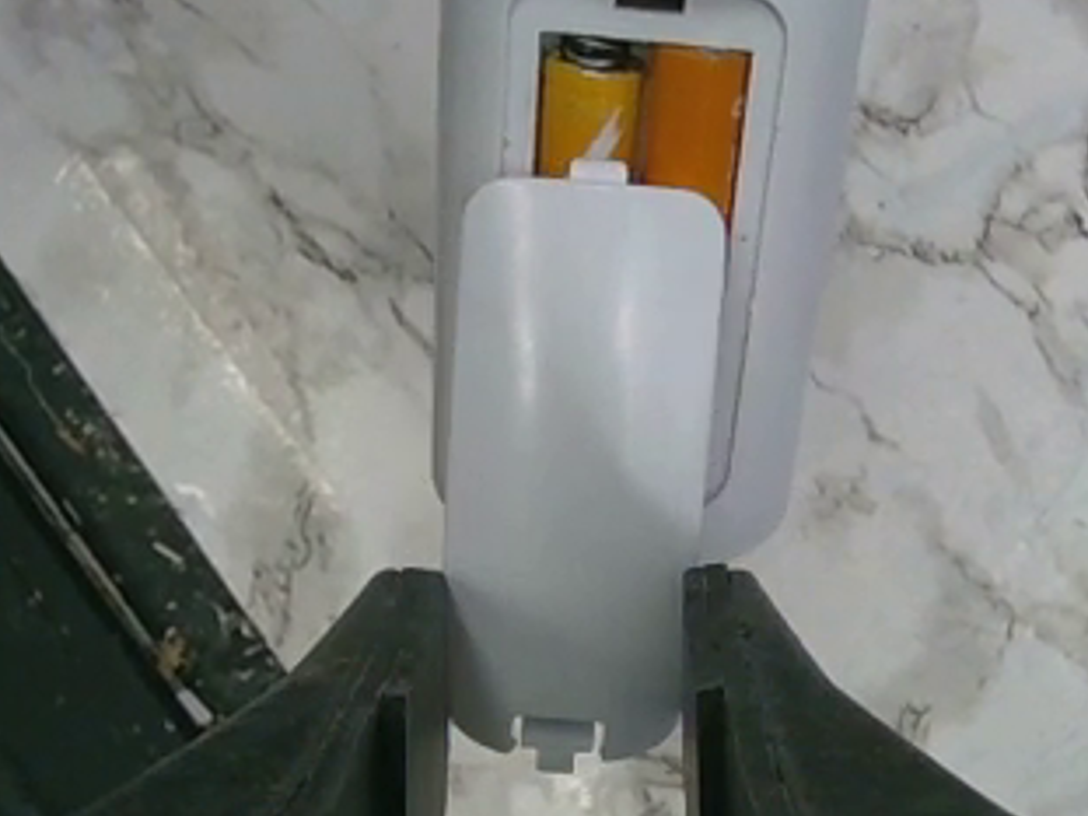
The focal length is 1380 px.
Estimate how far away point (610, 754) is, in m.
0.155
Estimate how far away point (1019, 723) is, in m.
0.346
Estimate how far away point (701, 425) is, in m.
0.147
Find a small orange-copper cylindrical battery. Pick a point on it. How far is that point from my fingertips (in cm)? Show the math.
Where the fingertips would meet: pixel (572, 599), depth ≈ 14.9 cm
Small orange-copper cylindrical battery: pixel (694, 103), depth ≈ 13.8 cm
Forward = object depth − fingertip depth = 13.8 − 14.9 = -1.1 cm
Right of the fingertips ≈ 1.3 cm
Down from the fingertips ≈ -5.1 cm
Total distance = √(forward² + right² + down²) = √((-1.1)² + 1.3² + (-5.1)²) = 5.4 cm
